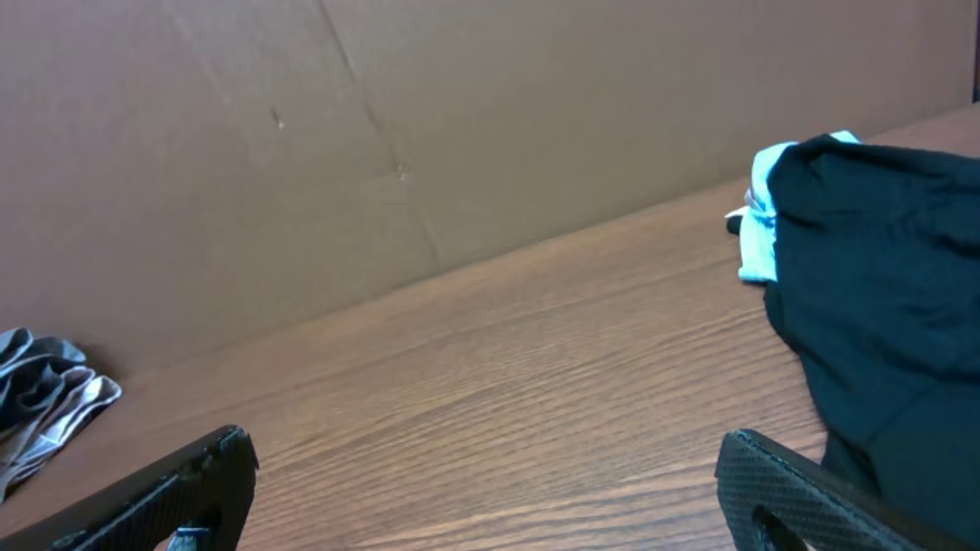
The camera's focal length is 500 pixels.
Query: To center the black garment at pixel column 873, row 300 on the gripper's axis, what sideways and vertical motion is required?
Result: 23.5 centimeters right and 6.8 centimeters down.
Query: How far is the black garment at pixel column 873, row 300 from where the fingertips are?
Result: 31.3 centimeters.
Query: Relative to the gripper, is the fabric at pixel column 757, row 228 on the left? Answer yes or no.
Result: No.
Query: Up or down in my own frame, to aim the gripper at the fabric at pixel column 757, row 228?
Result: Down.
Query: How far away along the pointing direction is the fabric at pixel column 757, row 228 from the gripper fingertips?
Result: 36.3 centimeters.
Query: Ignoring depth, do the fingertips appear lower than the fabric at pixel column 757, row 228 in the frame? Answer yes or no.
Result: Yes.
